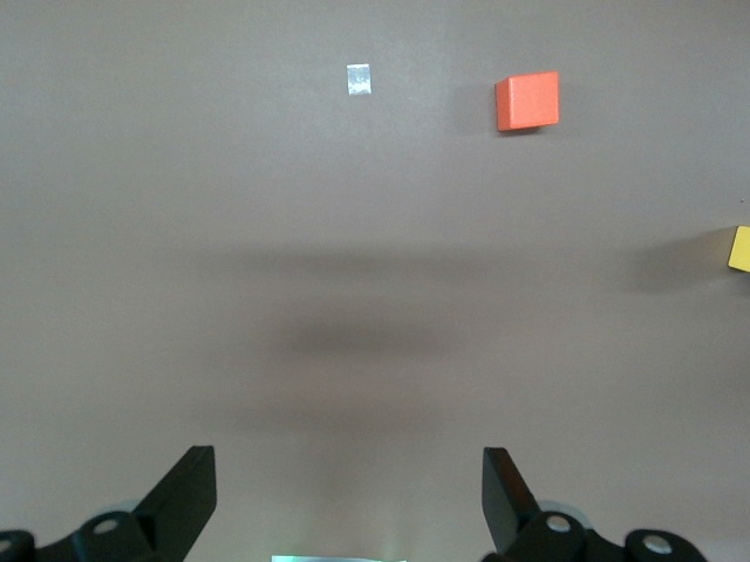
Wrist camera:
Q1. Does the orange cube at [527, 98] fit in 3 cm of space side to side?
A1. no

